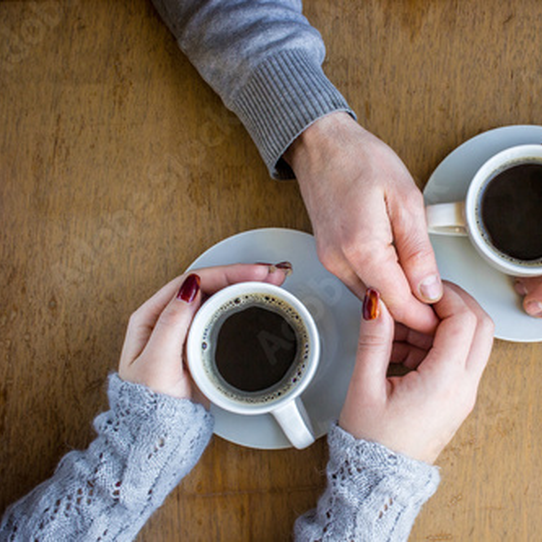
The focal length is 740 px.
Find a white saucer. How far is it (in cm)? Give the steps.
Position in the image: (327, 321)
Edges: (288, 230), (290, 446)
Size in pixels = √((290 - 288)² + (446 - 230)²) = 216 px
Physical size ≈ 14.7 cm
Depth = focal length × physical size / size in pixels = 740 × 14.7 / 216 = 50.4 cm
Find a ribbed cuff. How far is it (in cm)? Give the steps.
Position in the image: (285, 104)
Edges: (261, 153), (310, 57)
Size in pixels = √((310 - 261)² + (153 - 57)²) = 108 px
Physical size ≈ 7.2 cm
Depth = focal length × physical size / size in pixels = 740 × 7.2 / 108 = 49.3 cm
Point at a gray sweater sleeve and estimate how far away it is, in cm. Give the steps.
Position in the image: (367, 493)
Edges: (295, 523), (435, 467)
Size in pixels = √((435 - 295)² + (523 - 467)²) = 151 px
Physical size ≈ 9.2 cm
Depth = focal length × physical size / size in pixels = 740 × 9.2 / 151 = 45.1 cm
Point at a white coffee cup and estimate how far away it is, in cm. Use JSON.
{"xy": [474, 225], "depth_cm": 47.4}
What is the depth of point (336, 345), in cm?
49.9
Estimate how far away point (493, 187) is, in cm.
49.9
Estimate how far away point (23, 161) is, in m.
0.542
